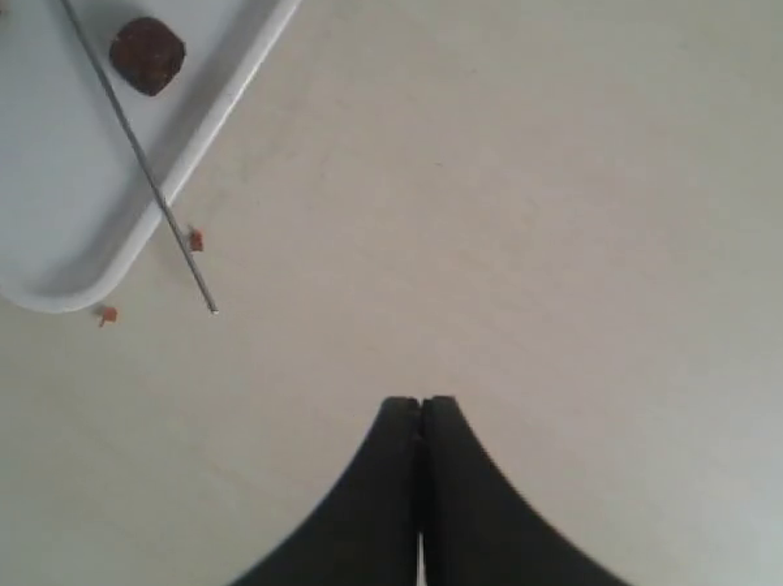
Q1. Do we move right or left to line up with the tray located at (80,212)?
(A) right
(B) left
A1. (B) left

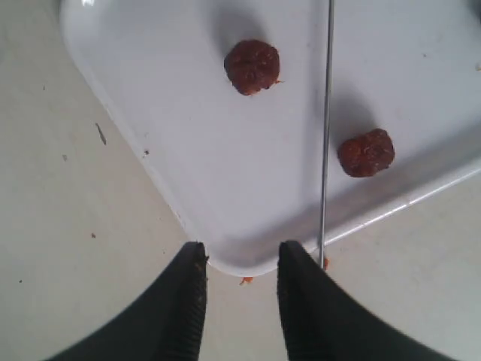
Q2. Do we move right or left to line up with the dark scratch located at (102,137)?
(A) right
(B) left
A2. (B) left

